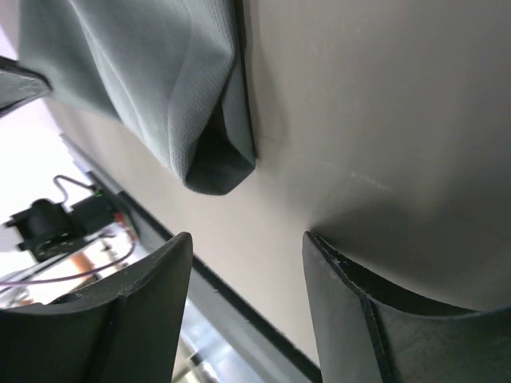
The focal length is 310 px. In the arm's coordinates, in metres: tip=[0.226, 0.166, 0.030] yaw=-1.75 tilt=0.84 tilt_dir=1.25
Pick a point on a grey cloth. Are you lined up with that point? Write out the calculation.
Grey cloth: pixel (153, 64)
Going straight down, the gripper lands at: (279, 214)
Error right in the picture ~ -0.055 m
Error up in the picture ~ 0.066 m
Picture right, in the arm's axes = (cos(yaw), sin(yaw)) = (cos(-1.75), sin(-1.75)) = (-0.178, -0.984)
Picture up, in the arm's axes = (-sin(yaw), cos(yaw)) = (0.984, -0.178)
Move = error right * picture right + error up * picture up = -0.055 * (-0.178, -0.984) + 0.066 * (0.984, -0.178) = (0.075, 0.042) m
Goal = tip + move = (0.226, 0.166) + (0.075, 0.042) = (0.301, 0.208) m
Length of the move = sqrt(0.075**2 + 0.042**2) = 0.086 m
Lined up (within 0.02 m)? 0.086 >= 0.02, so no
